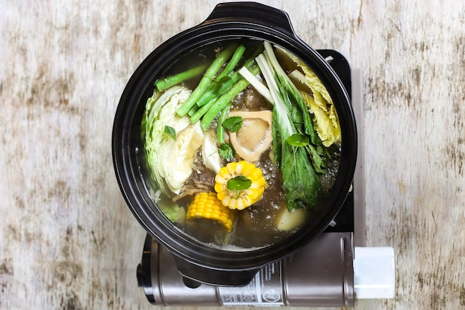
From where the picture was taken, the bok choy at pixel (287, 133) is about 866 millimeters away.
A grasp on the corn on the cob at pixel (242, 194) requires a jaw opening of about 51 millimeters.
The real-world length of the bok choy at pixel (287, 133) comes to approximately 185 millimeters.
